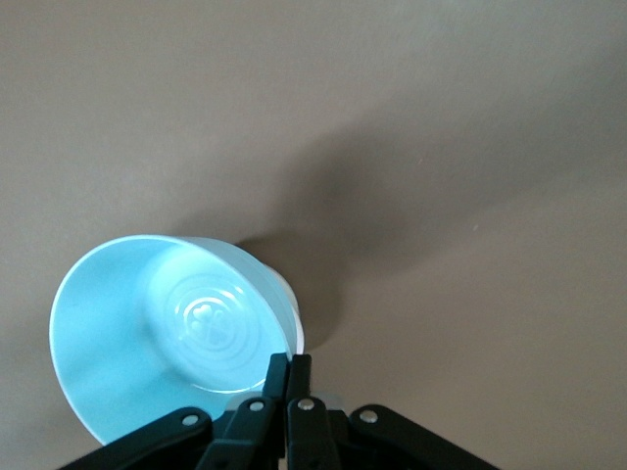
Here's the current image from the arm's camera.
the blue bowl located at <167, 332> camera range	23 cm
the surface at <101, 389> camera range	19 cm
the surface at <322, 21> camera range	25 cm
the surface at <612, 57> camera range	23 cm
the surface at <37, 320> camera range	36 cm
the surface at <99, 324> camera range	20 cm
